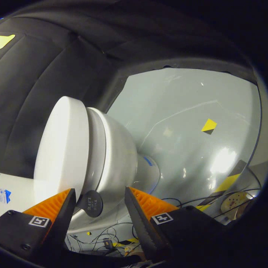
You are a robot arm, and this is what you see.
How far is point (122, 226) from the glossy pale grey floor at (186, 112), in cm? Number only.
44.3
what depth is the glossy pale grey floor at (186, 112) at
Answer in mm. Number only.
357
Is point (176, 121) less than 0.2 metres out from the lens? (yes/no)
no
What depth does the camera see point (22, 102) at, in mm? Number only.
424
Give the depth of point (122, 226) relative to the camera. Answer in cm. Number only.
26.8
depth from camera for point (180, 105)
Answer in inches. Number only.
14.9
